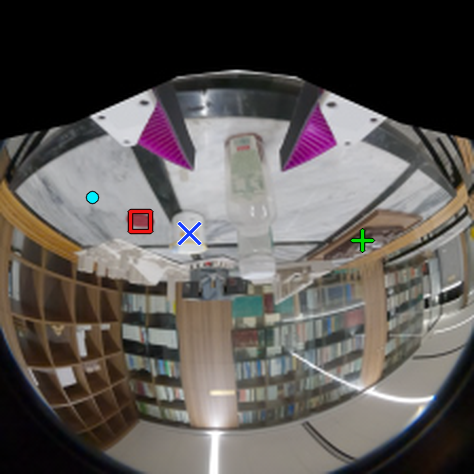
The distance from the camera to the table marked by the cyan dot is 348 millimetres.
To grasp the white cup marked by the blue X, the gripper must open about 82 millimetres.
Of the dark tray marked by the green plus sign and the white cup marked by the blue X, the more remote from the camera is the dark tray.
